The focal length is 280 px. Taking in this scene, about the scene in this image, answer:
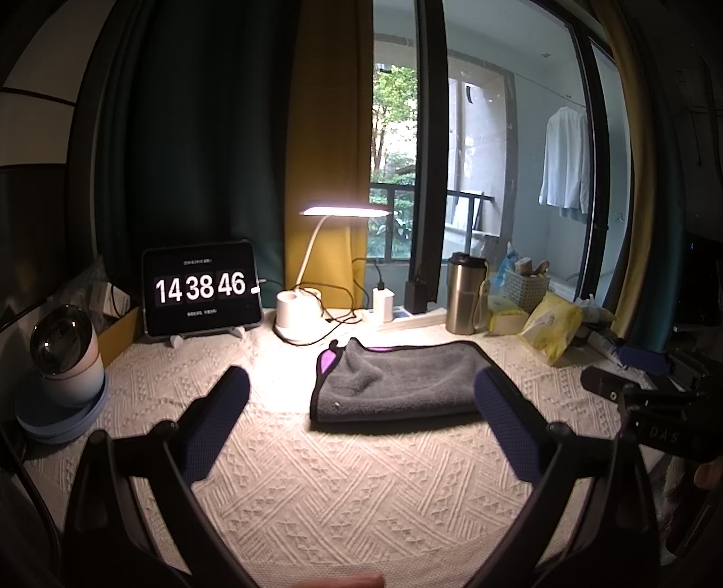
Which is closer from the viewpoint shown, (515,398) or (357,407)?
(515,398)

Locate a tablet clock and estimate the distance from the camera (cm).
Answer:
(201, 290), 47.7 cm

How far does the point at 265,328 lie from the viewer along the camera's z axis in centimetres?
52.8

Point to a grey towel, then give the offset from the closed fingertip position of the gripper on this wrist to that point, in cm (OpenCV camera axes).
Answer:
(398, 382), offset (5.7, 9.5, 25.5)

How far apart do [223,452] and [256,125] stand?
21.14 inches

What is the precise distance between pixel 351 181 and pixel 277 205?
0.512 feet

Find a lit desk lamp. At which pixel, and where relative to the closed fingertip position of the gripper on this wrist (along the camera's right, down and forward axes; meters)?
(298, 317), offset (-0.115, 0.011, 0.390)

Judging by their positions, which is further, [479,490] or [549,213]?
[549,213]

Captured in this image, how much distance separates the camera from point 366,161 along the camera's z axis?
19.68 inches

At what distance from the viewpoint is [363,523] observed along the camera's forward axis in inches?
7.21

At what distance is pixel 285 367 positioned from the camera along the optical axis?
0.416 metres

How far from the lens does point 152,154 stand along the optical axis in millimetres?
402

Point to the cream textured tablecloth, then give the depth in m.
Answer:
(316, 489), 0.217 m

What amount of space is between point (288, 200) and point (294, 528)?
20.24 inches

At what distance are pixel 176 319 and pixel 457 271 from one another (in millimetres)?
548

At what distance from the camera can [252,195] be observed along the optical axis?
1.640 ft

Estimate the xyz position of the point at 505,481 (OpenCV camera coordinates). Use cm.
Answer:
(15.5, 19.9, 21.3)

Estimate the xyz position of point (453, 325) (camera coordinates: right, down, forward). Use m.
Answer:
(0.195, 0.066, 0.551)

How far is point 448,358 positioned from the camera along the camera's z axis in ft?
1.451

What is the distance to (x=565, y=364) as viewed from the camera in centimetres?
40.4

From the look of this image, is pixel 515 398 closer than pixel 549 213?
Yes
